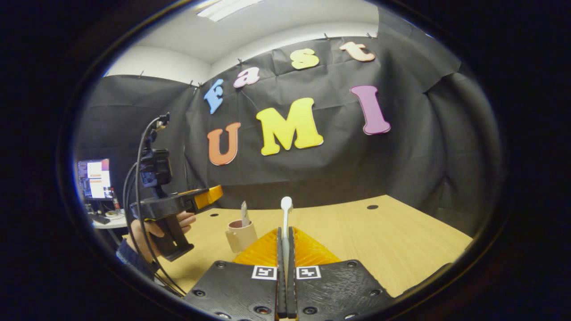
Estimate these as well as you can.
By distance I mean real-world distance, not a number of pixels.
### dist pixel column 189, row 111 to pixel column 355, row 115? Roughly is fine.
1471 mm.

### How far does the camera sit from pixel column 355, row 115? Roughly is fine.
645 mm.

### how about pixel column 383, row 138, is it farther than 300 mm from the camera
Yes.

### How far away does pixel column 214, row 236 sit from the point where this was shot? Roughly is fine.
438 mm.

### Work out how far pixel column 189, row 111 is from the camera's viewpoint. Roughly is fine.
1121 mm.

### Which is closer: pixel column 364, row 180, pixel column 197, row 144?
Pixel column 364, row 180.

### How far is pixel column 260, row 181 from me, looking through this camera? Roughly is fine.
848 mm.

